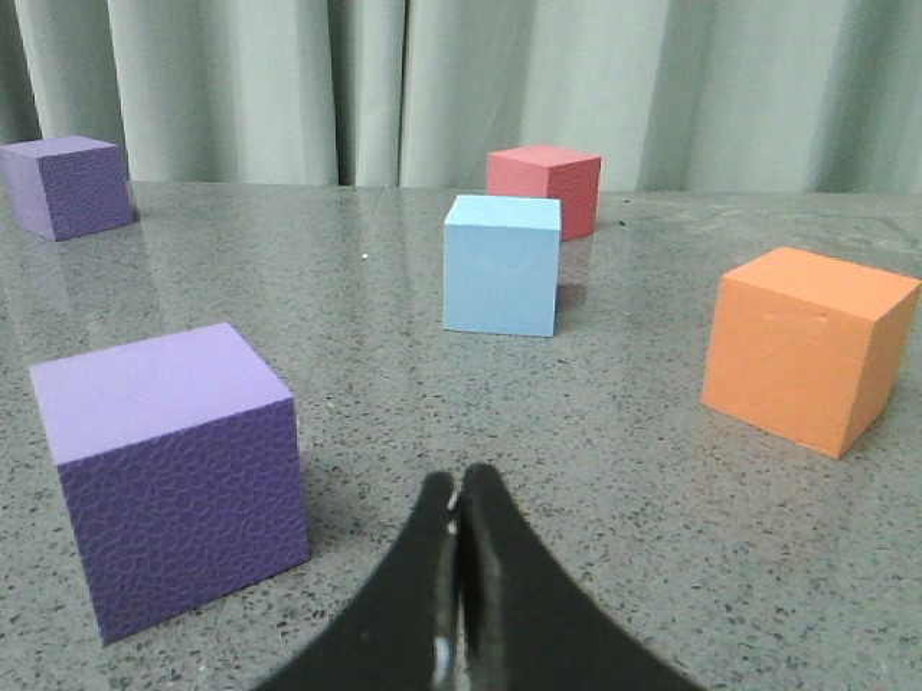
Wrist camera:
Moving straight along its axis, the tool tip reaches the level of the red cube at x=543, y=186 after 41.0 centimetres.
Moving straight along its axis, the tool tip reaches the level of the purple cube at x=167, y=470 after 6.5 centimetres.
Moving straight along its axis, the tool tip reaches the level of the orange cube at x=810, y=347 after 16.0 centimetres.
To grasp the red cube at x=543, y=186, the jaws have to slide right.
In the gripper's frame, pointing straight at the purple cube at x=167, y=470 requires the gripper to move down.
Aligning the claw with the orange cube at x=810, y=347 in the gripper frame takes 13.3 centimetres right and 3.3 centimetres down.
